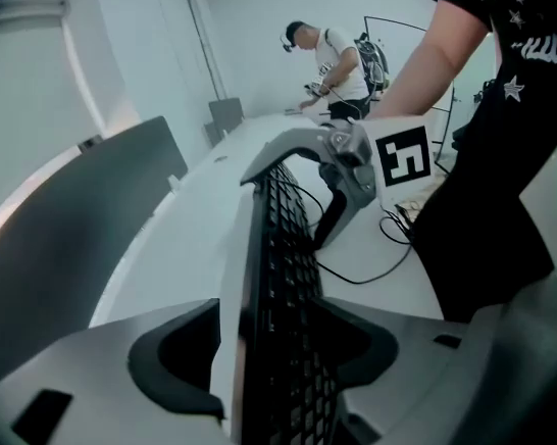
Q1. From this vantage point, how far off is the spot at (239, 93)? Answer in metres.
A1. 1.258

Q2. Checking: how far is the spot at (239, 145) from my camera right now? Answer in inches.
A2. 27.9

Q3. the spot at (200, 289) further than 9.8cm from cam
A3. yes

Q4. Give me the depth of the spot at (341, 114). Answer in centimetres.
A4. 97.8

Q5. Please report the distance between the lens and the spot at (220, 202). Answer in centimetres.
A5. 36.1

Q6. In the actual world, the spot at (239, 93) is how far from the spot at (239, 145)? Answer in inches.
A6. 42.8

